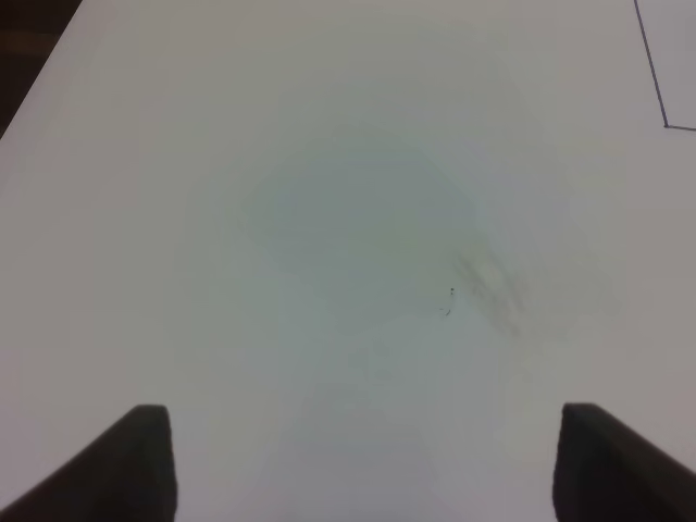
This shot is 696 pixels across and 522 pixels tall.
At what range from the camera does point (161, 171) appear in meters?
0.440

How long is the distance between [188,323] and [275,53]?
234 millimetres

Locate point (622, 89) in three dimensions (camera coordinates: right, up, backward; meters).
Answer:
(0.205, 0.134, -0.509)

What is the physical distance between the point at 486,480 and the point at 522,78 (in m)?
0.308

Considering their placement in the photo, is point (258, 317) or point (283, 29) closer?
point (258, 317)

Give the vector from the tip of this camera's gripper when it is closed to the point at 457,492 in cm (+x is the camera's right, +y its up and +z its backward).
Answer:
(5.0, -8.7, -21.8)

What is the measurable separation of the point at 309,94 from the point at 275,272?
0.507 ft

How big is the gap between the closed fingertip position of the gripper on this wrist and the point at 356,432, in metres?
0.239

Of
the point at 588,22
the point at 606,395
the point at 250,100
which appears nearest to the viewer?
the point at 606,395

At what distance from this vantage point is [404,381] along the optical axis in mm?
372

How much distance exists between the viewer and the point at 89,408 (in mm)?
353

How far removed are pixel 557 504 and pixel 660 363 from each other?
1.093 ft

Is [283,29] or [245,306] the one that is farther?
[283,29]

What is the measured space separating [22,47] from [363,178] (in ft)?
0.905

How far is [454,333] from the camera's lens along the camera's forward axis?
0.390 m

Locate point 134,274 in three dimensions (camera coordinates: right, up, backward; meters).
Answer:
(-0.132, -0.006, -0.398)

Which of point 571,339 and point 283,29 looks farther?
point 283,29

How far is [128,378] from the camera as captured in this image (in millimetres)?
363

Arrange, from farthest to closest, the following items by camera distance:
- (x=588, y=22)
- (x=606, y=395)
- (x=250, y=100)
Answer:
1. (x=588, y=22)
2. (x=250, y=100)
3. (x=606, y=395)

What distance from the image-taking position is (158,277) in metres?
0.397

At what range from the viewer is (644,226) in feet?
1.445

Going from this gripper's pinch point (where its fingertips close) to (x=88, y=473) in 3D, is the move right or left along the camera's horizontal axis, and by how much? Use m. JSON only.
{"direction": "left", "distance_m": 0.041}

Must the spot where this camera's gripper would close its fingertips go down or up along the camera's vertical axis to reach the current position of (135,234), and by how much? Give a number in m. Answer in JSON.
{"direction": "up", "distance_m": 0.049}

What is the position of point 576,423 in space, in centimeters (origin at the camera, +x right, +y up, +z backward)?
(3.8, -2.7, -11.4)

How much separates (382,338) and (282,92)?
20.9 cm

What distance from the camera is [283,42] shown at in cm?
51.4

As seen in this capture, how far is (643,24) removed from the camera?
0.552 meters
